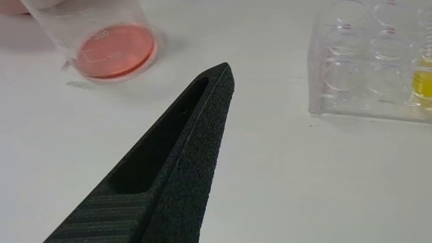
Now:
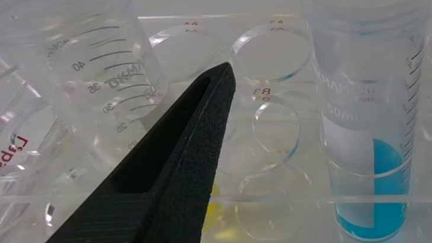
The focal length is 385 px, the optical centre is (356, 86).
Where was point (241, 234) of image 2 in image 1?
[429, 112]
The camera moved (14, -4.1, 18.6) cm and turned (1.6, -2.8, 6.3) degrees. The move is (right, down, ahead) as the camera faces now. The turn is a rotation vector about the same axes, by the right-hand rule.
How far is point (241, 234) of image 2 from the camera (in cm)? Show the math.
In image 1: (429, 112)
Lens distortion: small
Corrected for the turn = (429, 112) rotated by (-1.6, 2.8, -6.3) degrees = (452, 114)
Disparity in x = 452 - 241 = 211 px
Pixels from centre = 452 - 356 = 96 px
Depth = (focal length · move right - pixels from centre · move ahead) / disparity = (385 · 14 - 96 · 18.6) / 211 = (5390 - 1785.6) / 211 = 3604.4 / 211 = 17.1 cm
